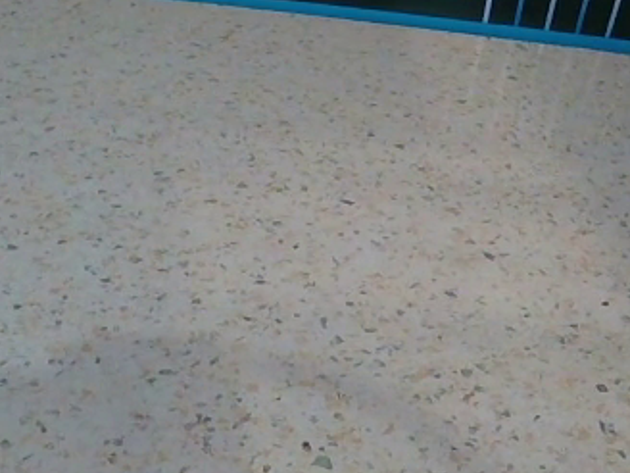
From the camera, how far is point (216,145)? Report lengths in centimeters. 31.8 centimeters.
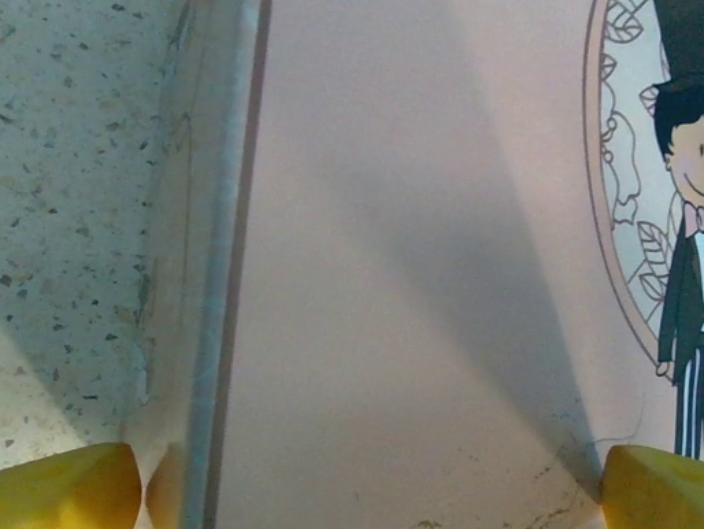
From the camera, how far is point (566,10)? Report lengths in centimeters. 9.4 centimeters.
